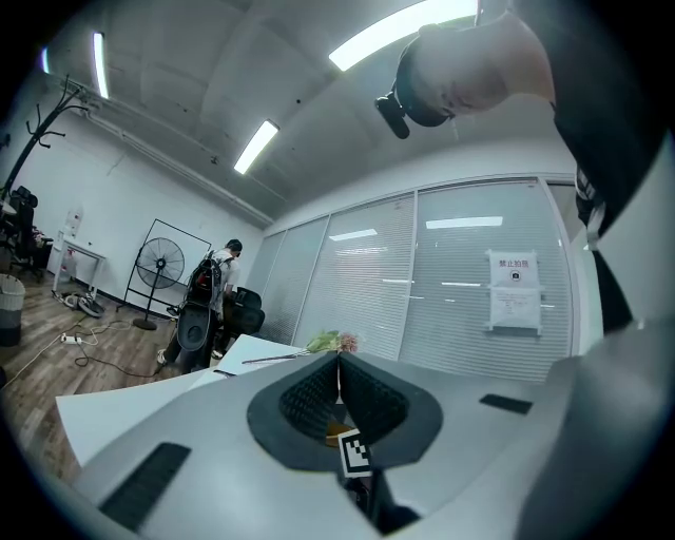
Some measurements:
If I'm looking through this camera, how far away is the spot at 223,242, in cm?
321.4 centimeters
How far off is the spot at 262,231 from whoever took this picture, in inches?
157.0 inches
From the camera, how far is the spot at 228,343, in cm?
149.2 centimeters
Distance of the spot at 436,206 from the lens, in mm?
1215 millimeters
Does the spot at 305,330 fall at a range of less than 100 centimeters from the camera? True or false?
false
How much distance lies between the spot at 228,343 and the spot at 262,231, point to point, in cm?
322.0 centimeters
